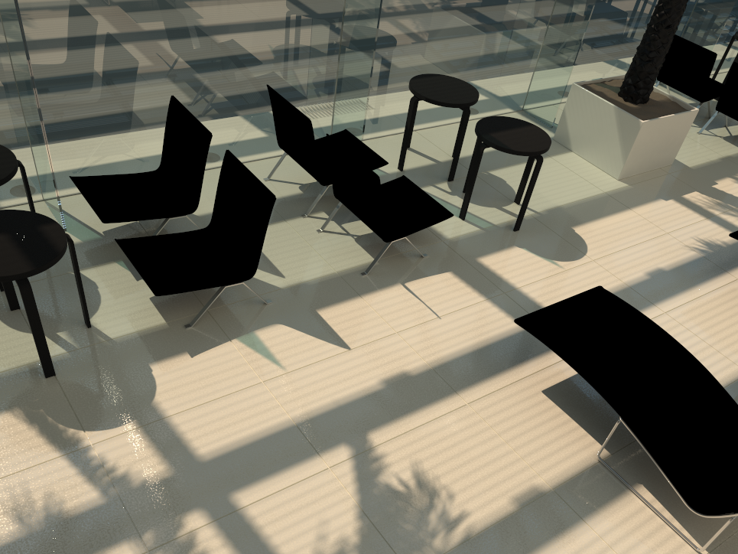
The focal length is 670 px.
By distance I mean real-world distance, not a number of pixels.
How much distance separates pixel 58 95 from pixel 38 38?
0.41 m

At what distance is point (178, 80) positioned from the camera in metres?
5.91

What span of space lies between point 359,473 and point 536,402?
1.45 metres

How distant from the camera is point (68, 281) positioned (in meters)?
4.94

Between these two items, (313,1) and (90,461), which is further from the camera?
(313,1)

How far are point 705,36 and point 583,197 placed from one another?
13.5 feet

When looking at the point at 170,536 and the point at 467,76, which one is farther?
the point at 467,76

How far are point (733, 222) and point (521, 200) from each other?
2303 millimetres

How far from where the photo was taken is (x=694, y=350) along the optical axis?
5347 millimetres

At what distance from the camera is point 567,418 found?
14.8 ft

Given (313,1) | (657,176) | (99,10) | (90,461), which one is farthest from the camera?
(657,176)

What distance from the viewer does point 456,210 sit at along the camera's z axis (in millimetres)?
6572

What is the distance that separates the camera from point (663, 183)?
304 inches

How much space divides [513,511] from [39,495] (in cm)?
269

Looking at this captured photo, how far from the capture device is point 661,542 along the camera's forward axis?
3777mm

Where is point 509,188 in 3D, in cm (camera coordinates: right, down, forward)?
(143, -88, 709)

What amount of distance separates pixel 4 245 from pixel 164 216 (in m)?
1.46

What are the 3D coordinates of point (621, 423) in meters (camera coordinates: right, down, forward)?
(1.76, 1.01, 4.55)

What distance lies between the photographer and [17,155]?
5.43 metres

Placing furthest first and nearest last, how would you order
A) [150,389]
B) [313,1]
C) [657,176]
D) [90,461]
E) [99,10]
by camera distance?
[657,176] → [313,1] → [99,10] → [150,389] → [90,461]

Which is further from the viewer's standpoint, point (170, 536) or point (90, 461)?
point (90, 461)

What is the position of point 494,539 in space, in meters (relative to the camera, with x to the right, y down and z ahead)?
(0.72, 1.49, 3.63)

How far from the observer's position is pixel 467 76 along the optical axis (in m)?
7.88
